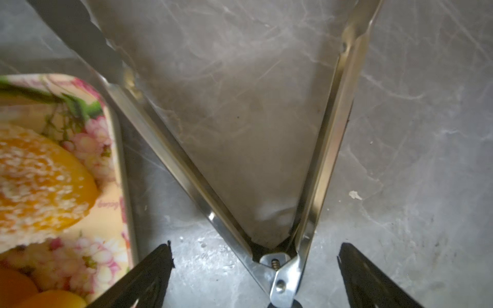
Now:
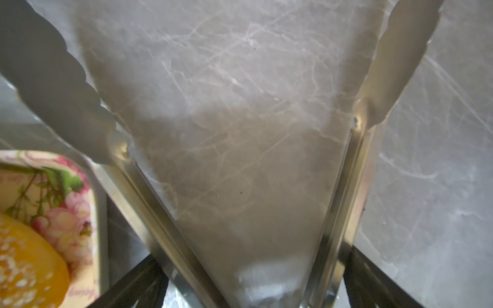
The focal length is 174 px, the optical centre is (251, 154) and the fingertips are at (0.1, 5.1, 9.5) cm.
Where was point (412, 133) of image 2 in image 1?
[401, 55]
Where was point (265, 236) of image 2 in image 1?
[262, 157]
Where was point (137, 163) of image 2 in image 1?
[143, 93]
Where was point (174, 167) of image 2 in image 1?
[176, 95]
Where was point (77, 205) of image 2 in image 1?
[96, 131]
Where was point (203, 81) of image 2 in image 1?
[197, 11]
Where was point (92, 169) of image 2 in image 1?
[106, 87]
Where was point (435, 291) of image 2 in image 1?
[417, 204]
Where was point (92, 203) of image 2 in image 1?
[108, 118]
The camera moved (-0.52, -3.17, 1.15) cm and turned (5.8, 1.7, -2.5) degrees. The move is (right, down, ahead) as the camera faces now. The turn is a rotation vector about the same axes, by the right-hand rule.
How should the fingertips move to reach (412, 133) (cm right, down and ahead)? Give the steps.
Same point in image 1: (401, 55)
Lens distortion: small, but non-square pixels can throw off triangulation
Depth by eye ≈ 10.9 cm
Right of the camera = (x − centre x) × depth / focal length = (412 − 251) × 10.9 / 174 = 10.1 cm
Down from the camera = (y − centre y) × depth / focal length = (133 − 154) × 10.9 / 174 = -1.3 cm
From the fingertips = (right, down, depth) − fingertips = (10.1, -1.3, 10.9) − (0.1, 5.1, 9.5) = (10.0, -6.4, 1.4) cm
Between the fingers? no
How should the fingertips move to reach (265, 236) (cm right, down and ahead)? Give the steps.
Same point in image 1: (262, 157)
Lens distortion: small
Without the rotation = (262, 157) rotated by (-5.8, -1.7, 2.5) degrees = (256, 175)
Disparity in y = 175 − 236 = -61 px
Pixels from centre = 175 − 154 = 21 px
Depth = (focal length × move down − pixels from centre × move ahead) / disparity = (174 × (-3.17) − 21 × 1.15) / (-61) = (-551.58 − 24.15) / (-61) = -575.73 / (-61) = 9.4 cm
Right of the camera ≈ 0.8 cm
Down from the camera ≈ 4.1 cm
From the fingertips = (right, down, depth) − fingertips = (0.8, 4.1, 9.4) − (0.1, 5.1, 9.5) = (0.7, -1.0, -0.1) cm
Between the fingers? yes
